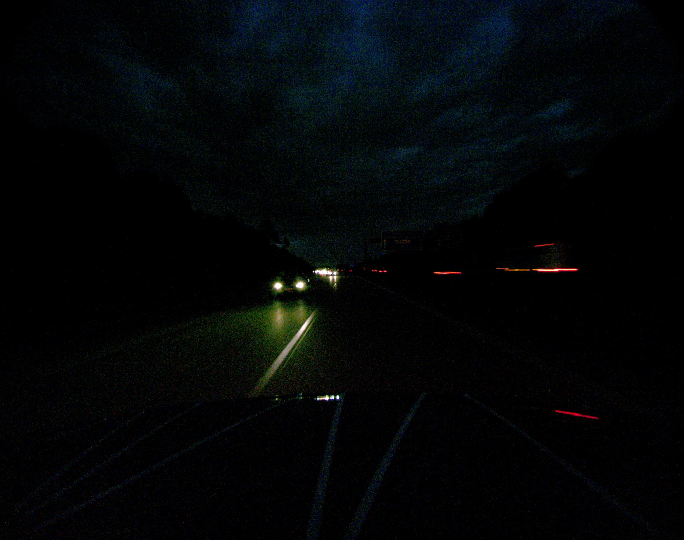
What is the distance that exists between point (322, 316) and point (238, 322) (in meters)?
2.84

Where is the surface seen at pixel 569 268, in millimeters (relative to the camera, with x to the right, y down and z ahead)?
(23824, -502, 25249)

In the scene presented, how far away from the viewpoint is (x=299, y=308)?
10.8 metres

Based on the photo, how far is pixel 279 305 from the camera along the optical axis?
12.1 meters

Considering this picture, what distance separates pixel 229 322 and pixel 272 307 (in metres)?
3.31

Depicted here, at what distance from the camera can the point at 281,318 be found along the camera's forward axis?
28.0 ft

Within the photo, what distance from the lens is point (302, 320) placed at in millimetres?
8091

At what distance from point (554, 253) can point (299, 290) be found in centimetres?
2821

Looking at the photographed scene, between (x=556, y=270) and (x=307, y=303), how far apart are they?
28.4 meters

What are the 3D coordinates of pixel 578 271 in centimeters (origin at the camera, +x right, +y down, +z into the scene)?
(2521, -11, 2572)

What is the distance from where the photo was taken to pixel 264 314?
31.5 feet

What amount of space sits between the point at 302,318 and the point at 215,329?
2674 mm

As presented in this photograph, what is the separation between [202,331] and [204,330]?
52 millimetres

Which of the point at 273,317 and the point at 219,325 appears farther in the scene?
the point at 273,317

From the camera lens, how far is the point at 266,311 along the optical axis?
10447 millimetres

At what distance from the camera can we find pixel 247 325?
772 cm

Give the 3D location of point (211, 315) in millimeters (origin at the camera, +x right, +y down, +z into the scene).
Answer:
(-5459, 1762, 9937)

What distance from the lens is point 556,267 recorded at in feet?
85.0

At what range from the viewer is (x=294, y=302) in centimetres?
1302
